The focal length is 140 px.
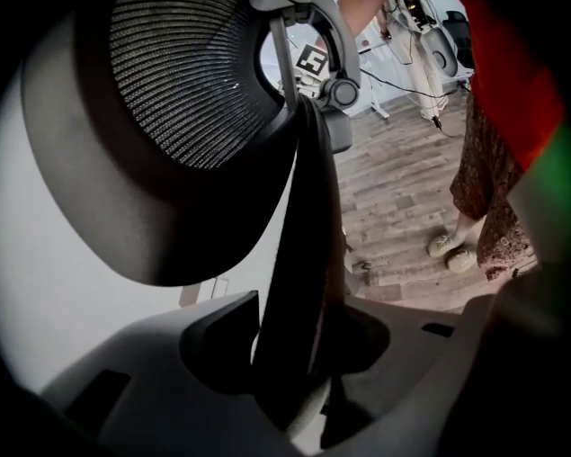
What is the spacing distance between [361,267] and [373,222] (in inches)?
14.07

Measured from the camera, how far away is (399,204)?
0.840 m

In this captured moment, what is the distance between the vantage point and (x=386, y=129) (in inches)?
45.55

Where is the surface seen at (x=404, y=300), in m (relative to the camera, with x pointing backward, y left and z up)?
(-0.602, -0.709, -0.429)

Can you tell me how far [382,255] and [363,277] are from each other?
0.645 ft

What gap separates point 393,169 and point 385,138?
0.504m

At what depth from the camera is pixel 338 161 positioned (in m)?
1.436

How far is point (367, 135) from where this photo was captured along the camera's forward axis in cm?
131.0

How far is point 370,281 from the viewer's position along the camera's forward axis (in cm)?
78.8

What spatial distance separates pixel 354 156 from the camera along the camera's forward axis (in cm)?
130.4

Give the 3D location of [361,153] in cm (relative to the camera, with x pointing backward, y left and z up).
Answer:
(-125.9, -83.6, 82.2)

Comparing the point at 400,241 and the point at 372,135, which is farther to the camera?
the point at 372,135

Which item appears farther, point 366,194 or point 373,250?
point 366,194

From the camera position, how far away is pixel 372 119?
1.357 meters

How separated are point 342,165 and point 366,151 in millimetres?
314

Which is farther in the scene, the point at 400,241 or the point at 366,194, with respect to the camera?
the point at 366,194

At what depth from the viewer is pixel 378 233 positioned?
2.892 ft
